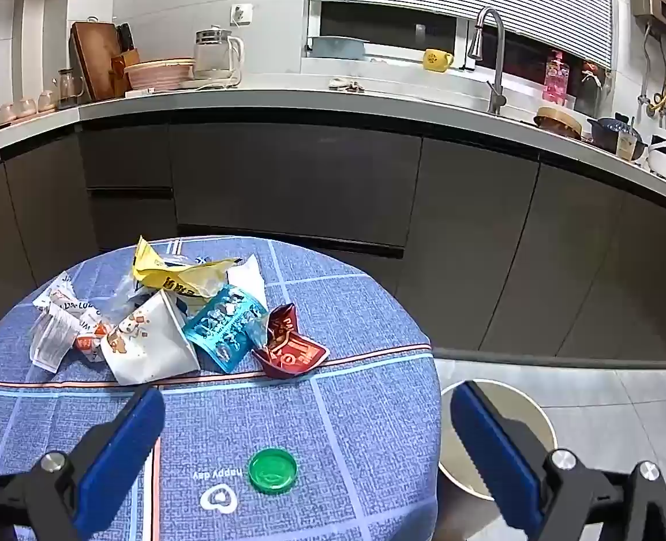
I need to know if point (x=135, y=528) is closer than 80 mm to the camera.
nope
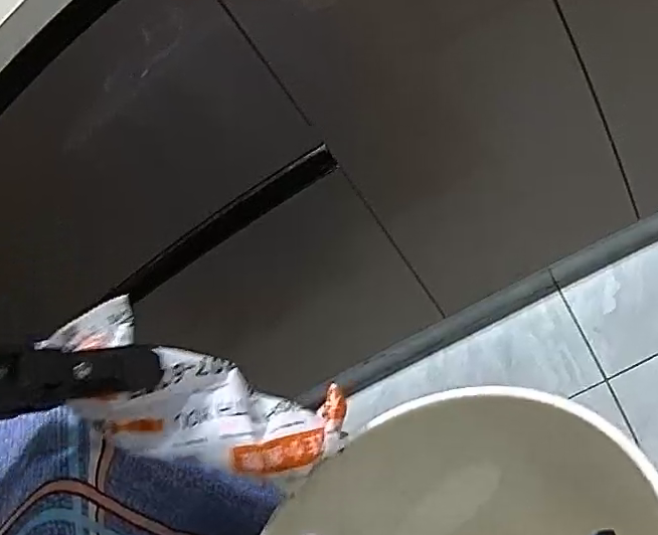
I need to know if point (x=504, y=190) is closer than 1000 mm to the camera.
yep
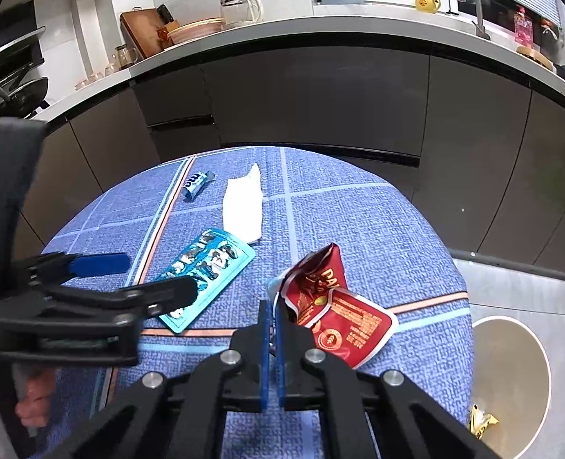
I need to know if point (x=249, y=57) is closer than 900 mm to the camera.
yep
